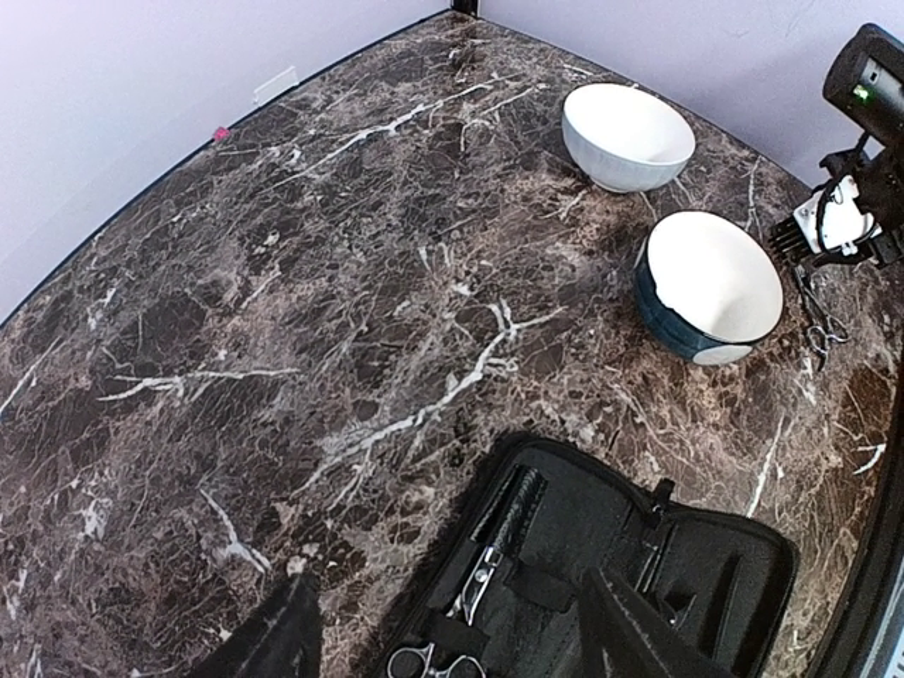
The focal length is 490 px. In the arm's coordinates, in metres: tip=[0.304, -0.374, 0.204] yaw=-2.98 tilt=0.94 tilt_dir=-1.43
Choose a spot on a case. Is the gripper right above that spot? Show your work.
Case: pixel (673, 589)
Spot straight below the gripper: (442, 595)
Gap right in the image: about 0.138 m
Gap up in the image: about -0.009 m
Image right, in the arm's axes = (cos(yaw), sin(yaw)) = (cos(-2.98), sin(-2.98)) = (-0.987, -0.161)
Image up, in the arm's axes = (-sin(yaw), cos(yaw)) = (0.161, -0.987)
Move = gap right * image right + gap up * image up = 0.138 * (-0.987, -0.161) + (-0.009) * (0.161, -0.987) = (-0.138, -0.013) m
Target = tip + move = (0.304, -0.374) + (-0.138, -0.013) = (0.166, -0.387) m
Distance to move = sqrt((-0.138)^2 + (-0.013)^2) = 0.139 m
Lined up (within 0.02 m)? 0.139 >= 0.02, so no
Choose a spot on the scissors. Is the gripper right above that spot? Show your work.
Scissors: pixel (827, 331)
Spot straight below the gripper: (442, 595)
Gap right in the image: about 0.350 m
Gap up in the image: about 0.176 m
Image right, in the arm's axes = (cos(yaw), sin(yaw)) = (cos(-2.98), sin(-2.98)) = (-0.987, -0.161)
Image up, in the arm's axes = (-sin(yaw), cos(yaw)) = (0.161, -0.987)
Move = gap right * image right + gap up * image up = 0.350 * (-0.987, -0.161) + 0.176 * (0.161, -0.987) = (-0.317, -0.230) m
Target = tip + move = (0.304, -0.374) + (-0.317, -0.230) = (-0.013, -0.604) m
Distance to move = sqrt((-0.317)^2 + (-0.230)^2) = 0.392 m
Lined up (within 0.02 m)? 0.392 >= 0.02, so no
